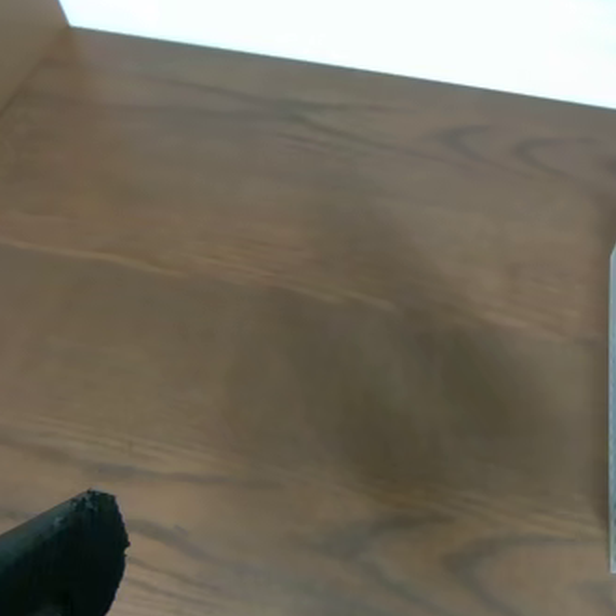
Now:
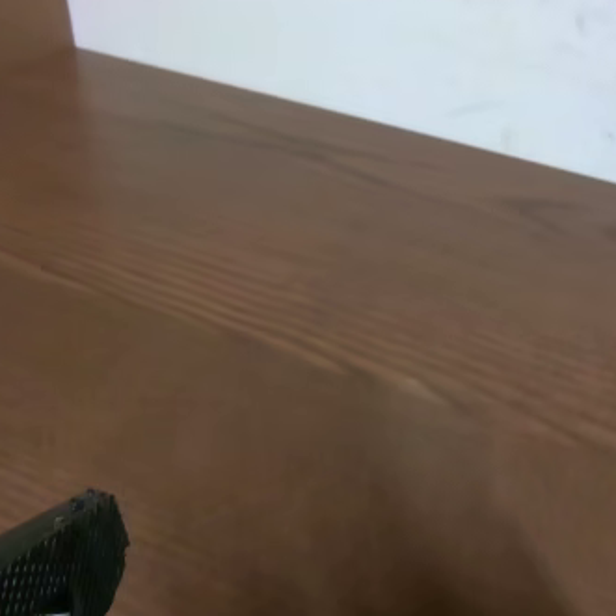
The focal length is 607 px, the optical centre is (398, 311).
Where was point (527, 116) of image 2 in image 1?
[449, 52]
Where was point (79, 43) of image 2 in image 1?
[71, 22]
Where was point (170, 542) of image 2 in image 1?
[281, 415]
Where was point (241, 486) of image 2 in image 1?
[306, 382]
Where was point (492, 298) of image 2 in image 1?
[431, 230]
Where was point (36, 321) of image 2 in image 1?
[164, 303]
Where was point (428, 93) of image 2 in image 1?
[370, 41]
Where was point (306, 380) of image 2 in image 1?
[326, 313]
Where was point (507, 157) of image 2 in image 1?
[438, 82]
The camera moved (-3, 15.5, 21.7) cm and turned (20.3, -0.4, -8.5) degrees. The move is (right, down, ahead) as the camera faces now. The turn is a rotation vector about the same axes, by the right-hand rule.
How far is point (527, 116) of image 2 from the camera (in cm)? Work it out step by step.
Same point in image 1: (449, 52)
Lens distortion: small
Corrected for the turn = (449, 52) rotated by (-20.3, 0.4, 8.5) degrees = (469, 290)
Shift in y = 290 - 116 = 174 px
Pixels from centre = 290 - 311 = -21 px
Depth = (focal length * move down - pixels from centre * move ahead) / shift = (607 * 15.5 - (-21) * 21.7) / 174 = (9408.5 - (-455.7)) / 174 = 9864.2 / 174 = 56.7 cm
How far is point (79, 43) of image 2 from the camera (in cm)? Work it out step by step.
Same point in image 1: (71, 22)
Lens distortion: small
Corrected for the turn = (71, 22) rotated by (-20.3, 0.4, 8.5) degrees = (136, 217)
Shift in y = 217 - 43 = 174 px
Pixels from centre = 217 - 311 = -94 px
Depth = (focal length * move down - pixels from centre * move ahead) / shift = (607 * 15.5 - (-94) * 21.7) / 174 = (9408.5 - (-2039.8)) / 174 = 11448.3 / 174 = 65.8 cm
